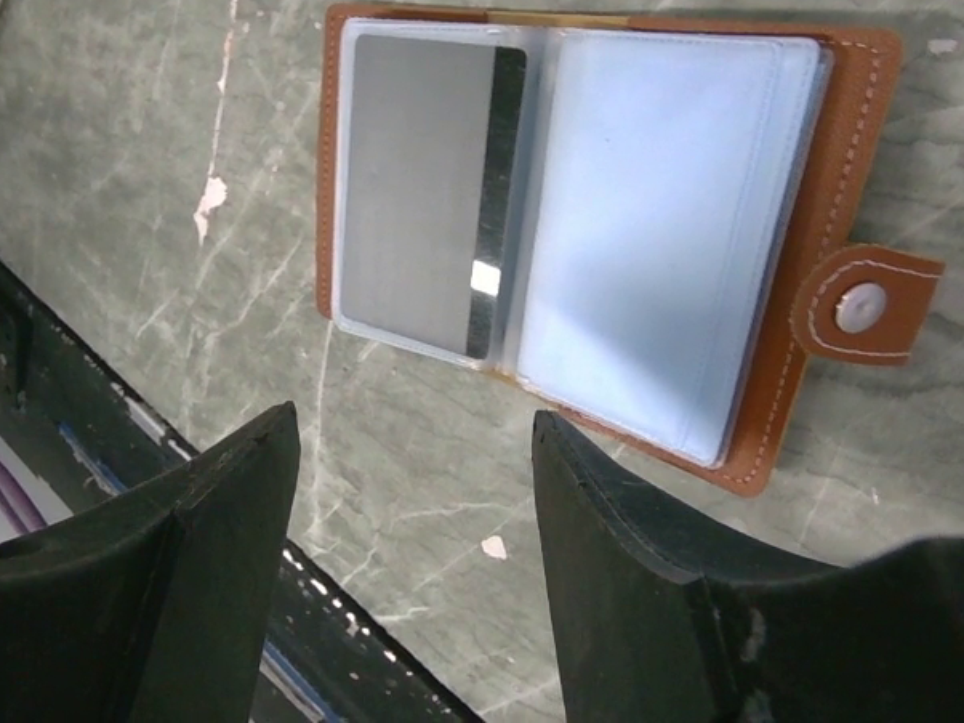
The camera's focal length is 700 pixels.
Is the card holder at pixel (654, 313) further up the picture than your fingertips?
yes
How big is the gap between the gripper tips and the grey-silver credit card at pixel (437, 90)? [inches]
3.7
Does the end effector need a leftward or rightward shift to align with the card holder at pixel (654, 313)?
right
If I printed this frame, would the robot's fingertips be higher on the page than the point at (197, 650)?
yes
